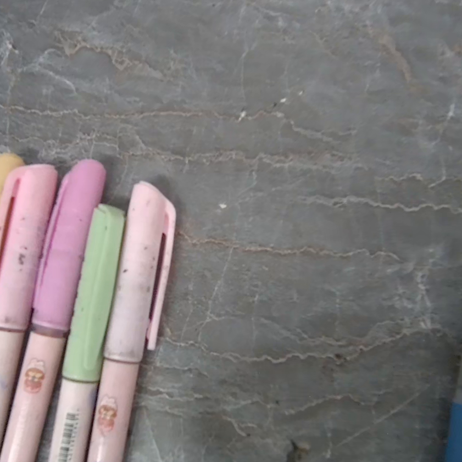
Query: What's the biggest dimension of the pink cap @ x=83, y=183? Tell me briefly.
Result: About 58mm.
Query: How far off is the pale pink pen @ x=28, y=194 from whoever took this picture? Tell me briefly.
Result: Estimated at 135mm.
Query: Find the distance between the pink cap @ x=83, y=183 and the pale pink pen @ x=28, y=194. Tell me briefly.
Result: Around 20mm, point to point.
